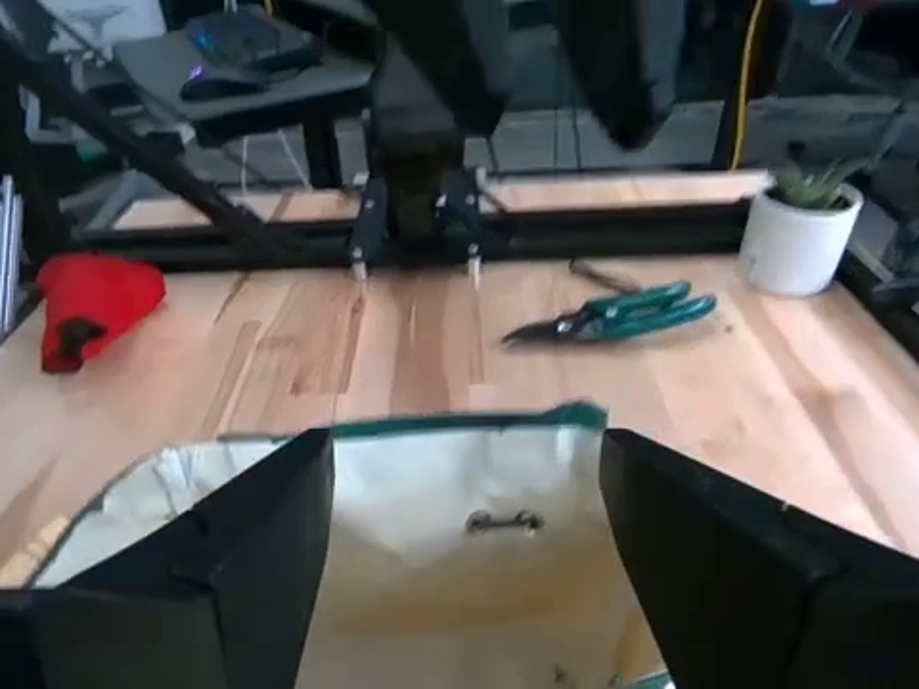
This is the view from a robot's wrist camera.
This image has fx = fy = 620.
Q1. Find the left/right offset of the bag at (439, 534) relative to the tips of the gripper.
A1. Left by 0.4 cm

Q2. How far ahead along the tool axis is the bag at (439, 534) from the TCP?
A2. Approximately 8.9 cm

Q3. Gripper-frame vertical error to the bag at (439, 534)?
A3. Down by 8.7 cm

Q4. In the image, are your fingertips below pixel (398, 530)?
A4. No

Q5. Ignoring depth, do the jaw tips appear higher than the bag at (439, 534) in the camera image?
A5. Yes

